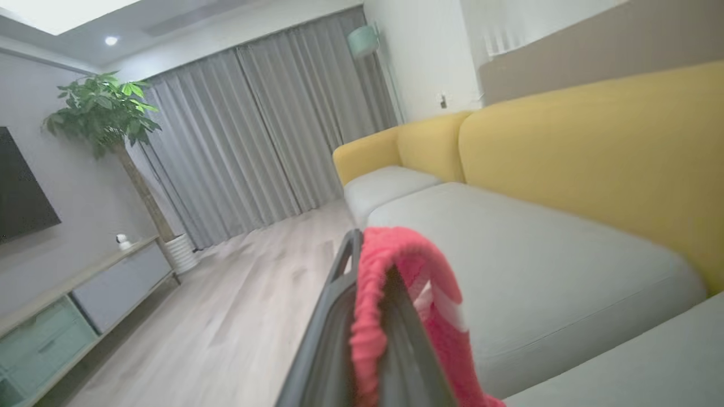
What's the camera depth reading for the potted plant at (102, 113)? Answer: In camera coordinates, the potted plant at (102, 113) has a depth of 7 ft.
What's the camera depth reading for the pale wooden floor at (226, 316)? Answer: In camera coordinates, the pale wooden floor at (226, 316) has a depth of 5 ft.
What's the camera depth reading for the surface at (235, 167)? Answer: In camera coordinates, the surface at (235, 167) has a depth of 11 ft.
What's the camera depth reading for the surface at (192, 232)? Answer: In camera coordinates, the surface at (192, 232) has a depth of 11 ft.
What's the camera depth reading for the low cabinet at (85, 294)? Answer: In camera coordinates, the low cabinet at (85, 294) has a depth of 5 ft.
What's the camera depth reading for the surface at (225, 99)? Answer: In camera coordinates, the surface at (225, 99) has a depth of 10 ft.
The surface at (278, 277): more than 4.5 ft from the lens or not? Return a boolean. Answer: true
